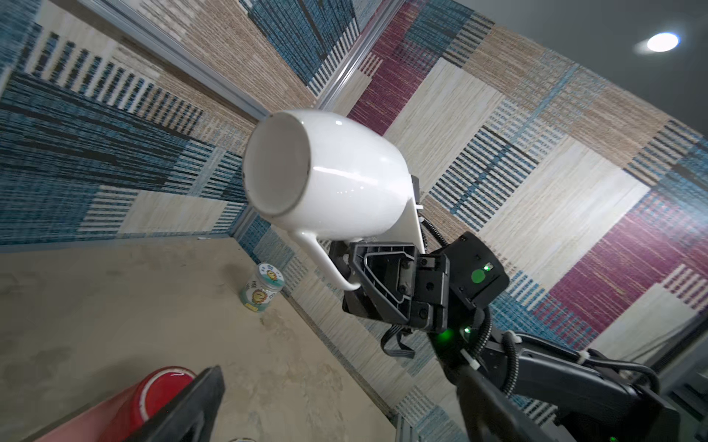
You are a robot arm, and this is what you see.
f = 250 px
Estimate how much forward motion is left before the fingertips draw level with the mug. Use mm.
59 millimetres
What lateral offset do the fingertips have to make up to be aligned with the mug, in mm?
left by 4 millimetres
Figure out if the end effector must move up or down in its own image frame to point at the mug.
up
